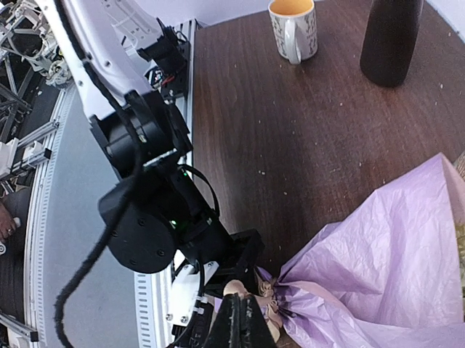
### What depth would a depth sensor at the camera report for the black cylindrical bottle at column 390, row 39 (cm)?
Approx. 29.7 cm.

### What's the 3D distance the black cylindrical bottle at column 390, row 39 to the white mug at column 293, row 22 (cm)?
Approx. 17.0 cm.

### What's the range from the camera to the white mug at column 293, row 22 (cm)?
Approx. 37.1 cm.

